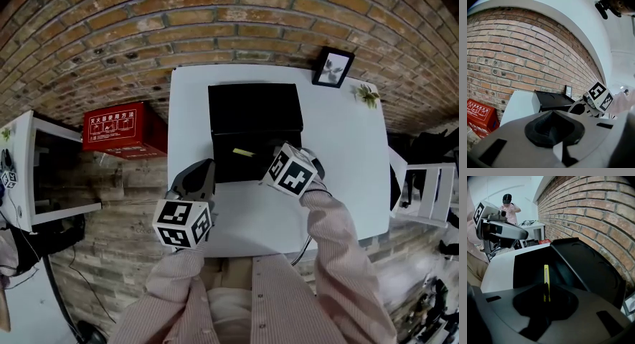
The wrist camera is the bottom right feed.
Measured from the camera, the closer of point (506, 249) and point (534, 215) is point (534, 215).
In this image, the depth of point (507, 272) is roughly 6.7 inches.
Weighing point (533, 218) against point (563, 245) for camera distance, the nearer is point (563, 245).
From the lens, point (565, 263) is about 4.5 inches away.
